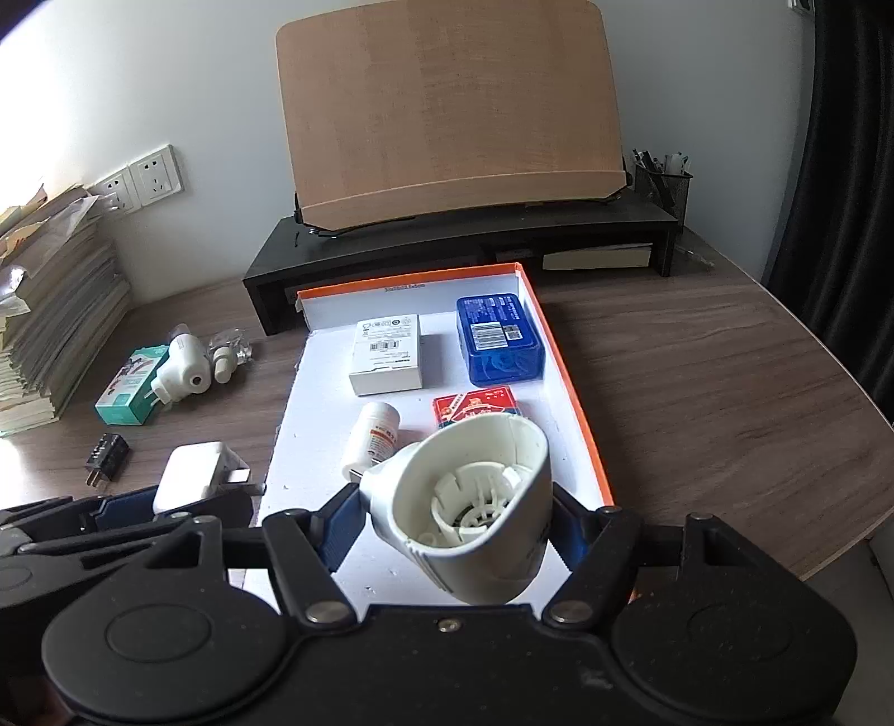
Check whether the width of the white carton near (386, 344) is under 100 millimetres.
Yes.
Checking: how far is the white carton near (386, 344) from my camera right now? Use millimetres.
358 millimetres.
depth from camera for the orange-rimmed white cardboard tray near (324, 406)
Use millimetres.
349 millimetres.
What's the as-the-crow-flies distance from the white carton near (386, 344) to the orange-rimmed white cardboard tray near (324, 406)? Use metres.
0.076 metres.
